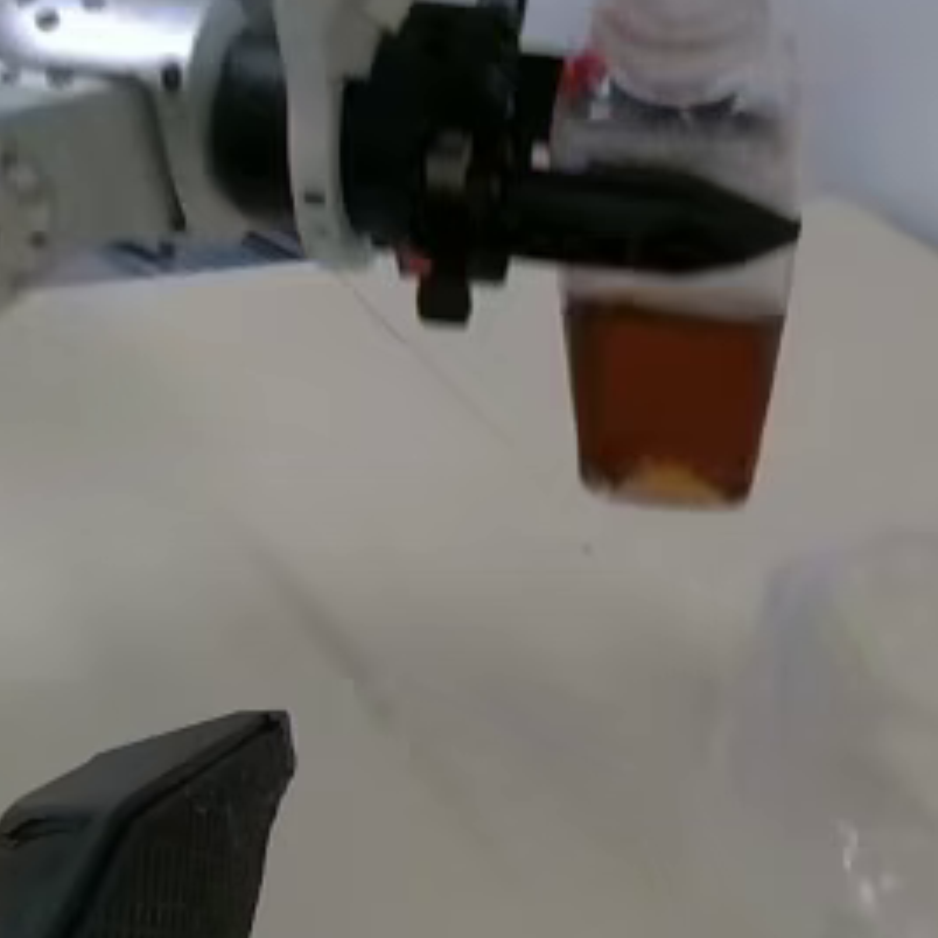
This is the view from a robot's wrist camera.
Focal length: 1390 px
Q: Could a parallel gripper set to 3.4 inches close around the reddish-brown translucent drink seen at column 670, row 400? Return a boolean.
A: True
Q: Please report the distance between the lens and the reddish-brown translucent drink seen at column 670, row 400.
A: It's 14.5 inches away.
